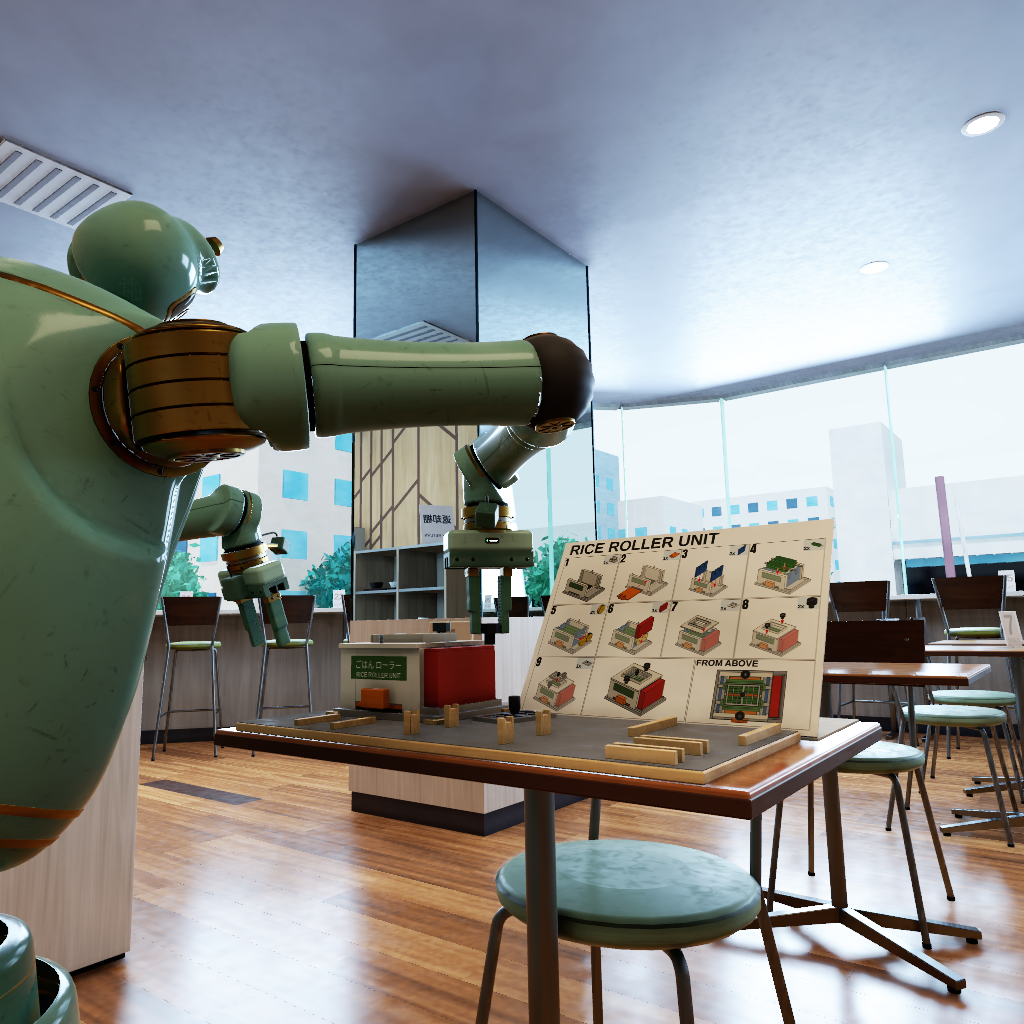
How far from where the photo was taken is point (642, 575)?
112.6cm

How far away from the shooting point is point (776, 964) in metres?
1.186

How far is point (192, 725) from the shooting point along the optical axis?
5.708m

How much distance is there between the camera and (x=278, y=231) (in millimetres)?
3731

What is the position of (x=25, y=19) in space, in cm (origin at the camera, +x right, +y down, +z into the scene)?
(-153.4, -155.3, 240.9)

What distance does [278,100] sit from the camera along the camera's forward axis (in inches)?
110.34

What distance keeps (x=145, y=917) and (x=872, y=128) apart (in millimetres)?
3781

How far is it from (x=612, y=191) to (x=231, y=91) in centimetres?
162.0

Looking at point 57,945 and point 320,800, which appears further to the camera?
point 320,800

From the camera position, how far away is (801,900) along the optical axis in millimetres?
2114

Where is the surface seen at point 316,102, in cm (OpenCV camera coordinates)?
(-72.1, -151.1, 281.8)

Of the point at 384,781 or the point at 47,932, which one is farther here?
the point at 384,781

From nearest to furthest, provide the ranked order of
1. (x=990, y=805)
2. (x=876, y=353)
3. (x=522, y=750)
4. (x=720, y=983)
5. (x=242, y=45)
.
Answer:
(x=522, y=750) → (x=720, y=983) → (x=242, y=45) → (x=990, y=805) → (x=876, y=353)

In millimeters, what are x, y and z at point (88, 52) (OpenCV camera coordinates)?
(-1415, -1535, 2552)

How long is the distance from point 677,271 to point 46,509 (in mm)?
4118

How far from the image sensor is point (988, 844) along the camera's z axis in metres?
2.790

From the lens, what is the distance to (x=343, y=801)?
367.8cm

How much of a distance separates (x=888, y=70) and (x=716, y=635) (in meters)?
2.659

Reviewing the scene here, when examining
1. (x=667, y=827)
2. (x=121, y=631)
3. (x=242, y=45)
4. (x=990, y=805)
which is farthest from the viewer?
(x=990, y=805)

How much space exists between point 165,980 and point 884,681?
185.8cm

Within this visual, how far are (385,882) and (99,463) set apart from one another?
2.279m

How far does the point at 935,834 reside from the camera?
2.259 meters
